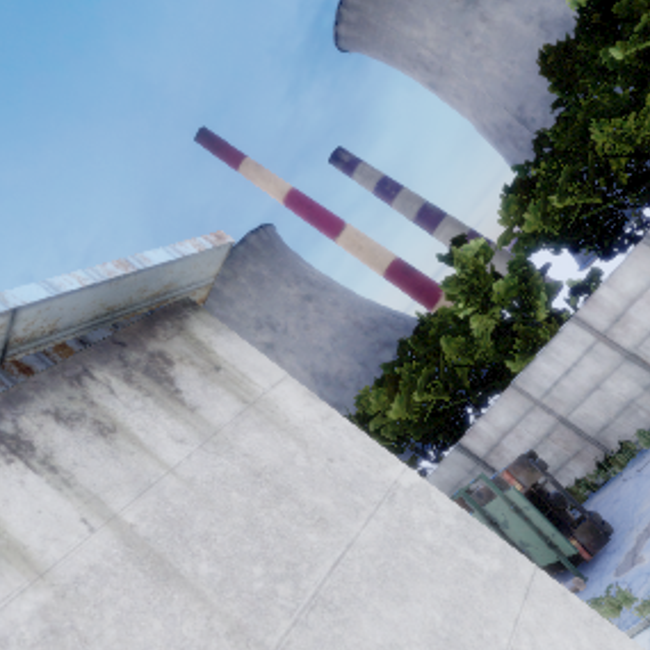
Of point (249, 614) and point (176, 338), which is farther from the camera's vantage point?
point (176, 338)

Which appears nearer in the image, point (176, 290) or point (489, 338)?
point (176, 290)

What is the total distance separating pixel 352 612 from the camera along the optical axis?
519 cm

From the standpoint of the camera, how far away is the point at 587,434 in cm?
2372

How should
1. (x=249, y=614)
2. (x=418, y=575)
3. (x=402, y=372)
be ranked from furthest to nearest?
(x=402, y=372) → (x=418, y=575) → (x=249, y=614)

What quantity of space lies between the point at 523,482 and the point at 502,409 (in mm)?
5663

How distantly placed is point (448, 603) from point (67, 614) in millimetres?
3016

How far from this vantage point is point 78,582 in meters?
4.25

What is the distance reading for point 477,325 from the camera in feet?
85.8

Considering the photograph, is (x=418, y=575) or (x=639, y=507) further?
(x=639, y=507)

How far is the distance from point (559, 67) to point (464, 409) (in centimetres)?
1198

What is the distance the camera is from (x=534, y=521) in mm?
18525

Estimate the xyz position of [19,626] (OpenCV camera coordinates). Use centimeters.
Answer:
(-177, 175, 385)

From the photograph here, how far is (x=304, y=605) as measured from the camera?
16.5ft

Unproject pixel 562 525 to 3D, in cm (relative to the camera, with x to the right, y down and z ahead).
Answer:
(555, 498, 1865)

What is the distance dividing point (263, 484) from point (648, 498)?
622 inches

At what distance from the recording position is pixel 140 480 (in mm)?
5137

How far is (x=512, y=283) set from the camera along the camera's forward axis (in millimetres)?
25425

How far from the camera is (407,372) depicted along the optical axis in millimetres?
27566

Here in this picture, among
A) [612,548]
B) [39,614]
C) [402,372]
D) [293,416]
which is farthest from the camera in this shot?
[402,372]

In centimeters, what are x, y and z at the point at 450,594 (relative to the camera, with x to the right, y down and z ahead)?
(94, 214, 583)

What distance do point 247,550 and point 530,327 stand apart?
20.1 m

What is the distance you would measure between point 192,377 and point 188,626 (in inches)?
95.0
